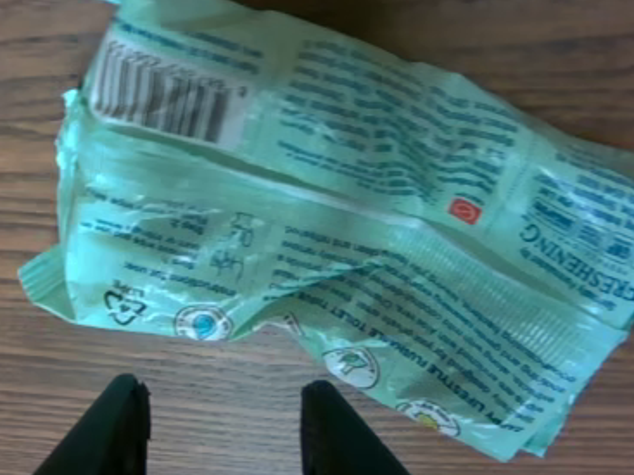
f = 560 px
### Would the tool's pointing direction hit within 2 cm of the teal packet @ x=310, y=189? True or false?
False

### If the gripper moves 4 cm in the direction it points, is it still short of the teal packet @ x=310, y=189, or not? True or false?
False

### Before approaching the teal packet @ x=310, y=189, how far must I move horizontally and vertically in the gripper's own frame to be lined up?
1.3 cm to the right and 3.1 cm up

